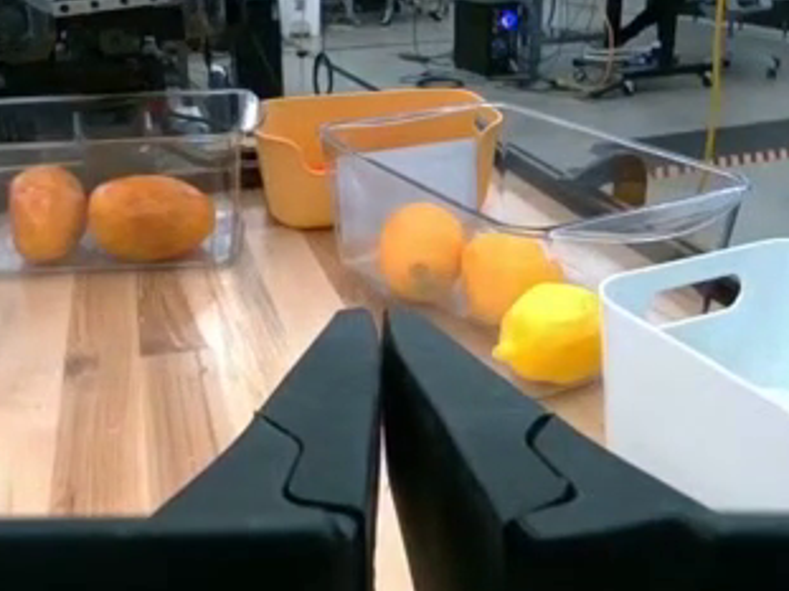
Prompt: How far should the jaws open to grab the fruit at pixel (44, 191)?
Response: Approximately 5.4 centimeters

Prompt: closer to camera: the fruit at pixel (44, 191) or the lemon at pixel (546, 351)?
Response: The lemon

